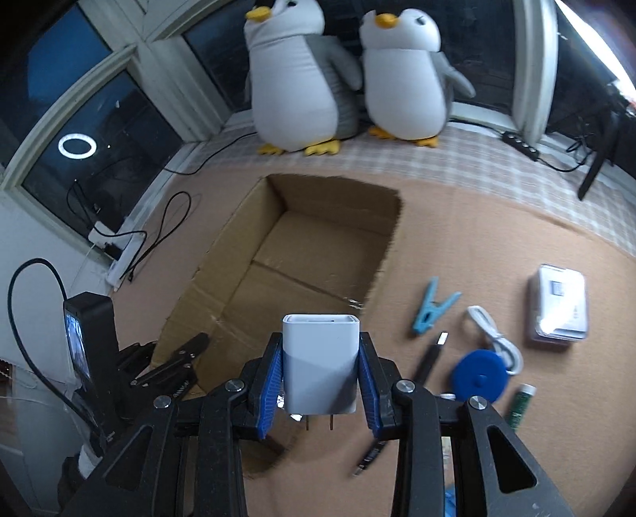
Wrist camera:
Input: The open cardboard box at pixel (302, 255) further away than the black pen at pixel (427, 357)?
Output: yep
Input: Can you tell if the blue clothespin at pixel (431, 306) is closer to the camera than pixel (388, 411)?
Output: nope
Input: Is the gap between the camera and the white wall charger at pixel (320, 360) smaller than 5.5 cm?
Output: nope
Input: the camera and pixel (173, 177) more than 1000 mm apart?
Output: nope
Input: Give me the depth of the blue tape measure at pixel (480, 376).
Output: about 15.3 cm
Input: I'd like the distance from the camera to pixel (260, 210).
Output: about 27.7 cm
